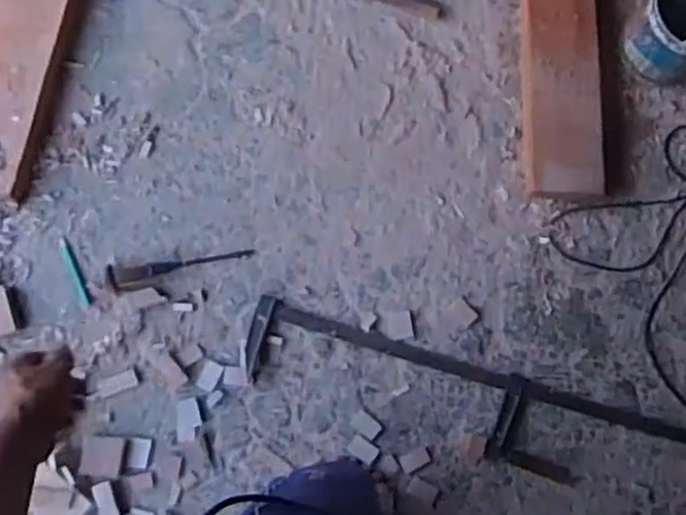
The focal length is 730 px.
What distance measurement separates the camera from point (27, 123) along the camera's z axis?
142.9cm

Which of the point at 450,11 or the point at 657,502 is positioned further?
the point at 450,11

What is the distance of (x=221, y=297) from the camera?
1470 mm

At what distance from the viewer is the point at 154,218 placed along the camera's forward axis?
1.483m

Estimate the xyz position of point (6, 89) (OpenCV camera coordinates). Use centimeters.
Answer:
(-62.8, -31.6, 143.4)

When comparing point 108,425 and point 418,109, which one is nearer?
point 108,425

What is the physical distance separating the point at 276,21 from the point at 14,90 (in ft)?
1.722

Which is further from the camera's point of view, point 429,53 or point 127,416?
point 429,53

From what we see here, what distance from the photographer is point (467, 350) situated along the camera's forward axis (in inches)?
57.90

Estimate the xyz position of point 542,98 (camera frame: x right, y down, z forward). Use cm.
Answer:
(41.7, -33.3, 150.5)

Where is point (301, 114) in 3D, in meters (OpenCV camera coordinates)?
(-0.084, -0.298, 1.533)

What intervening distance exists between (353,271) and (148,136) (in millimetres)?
492

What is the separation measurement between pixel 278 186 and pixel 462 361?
51.7 centimetres

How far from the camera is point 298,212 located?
1500mm

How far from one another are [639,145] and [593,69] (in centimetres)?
19.5

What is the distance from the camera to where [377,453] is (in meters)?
1.432

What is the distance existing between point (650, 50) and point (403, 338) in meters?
0.787

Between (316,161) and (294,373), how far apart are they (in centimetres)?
43.0

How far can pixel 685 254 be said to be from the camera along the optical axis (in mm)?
1526

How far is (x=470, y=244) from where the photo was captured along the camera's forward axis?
1501 millimetres

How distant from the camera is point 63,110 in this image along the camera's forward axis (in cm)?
149.5
